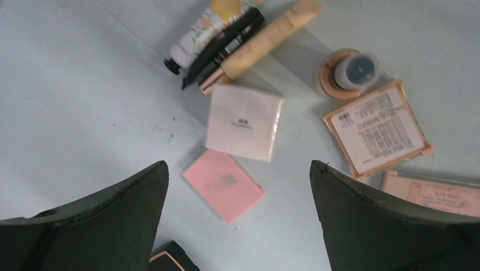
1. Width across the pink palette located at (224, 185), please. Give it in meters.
Maybe 0.074 meters.
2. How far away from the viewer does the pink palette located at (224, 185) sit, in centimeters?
About 25.0 centimeters.
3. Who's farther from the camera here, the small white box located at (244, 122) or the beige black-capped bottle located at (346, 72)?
The small white box is the more distant one.
